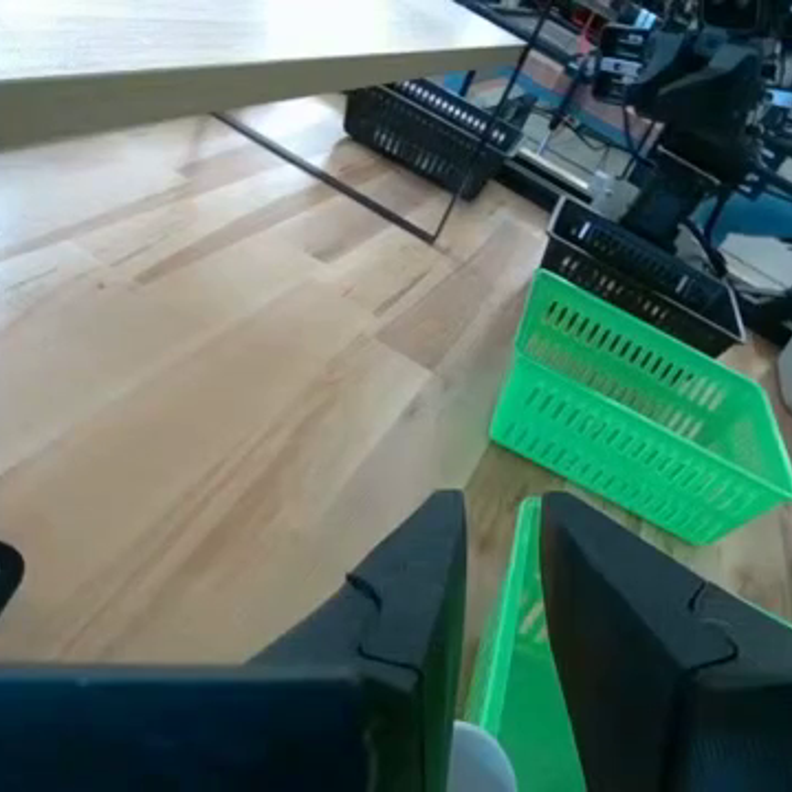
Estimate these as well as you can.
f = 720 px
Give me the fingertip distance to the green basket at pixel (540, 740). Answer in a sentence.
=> The distance from the fingertips to the green basket at pixel (540, 740) is 16.2 cm.
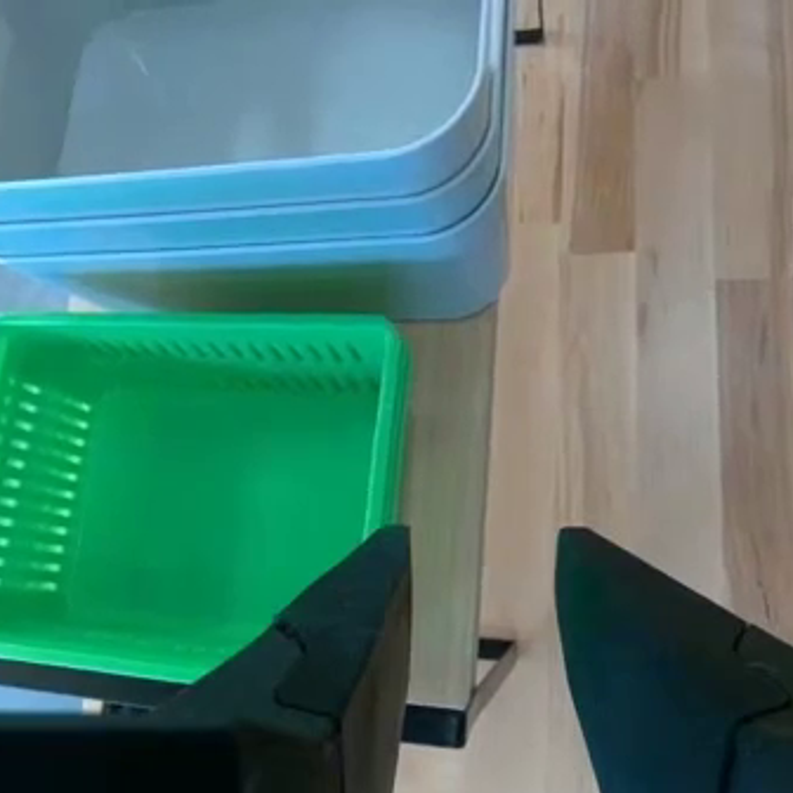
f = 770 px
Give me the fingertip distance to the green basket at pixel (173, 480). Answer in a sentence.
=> The distance from the fingertips to the green basket is 23.1 cm.
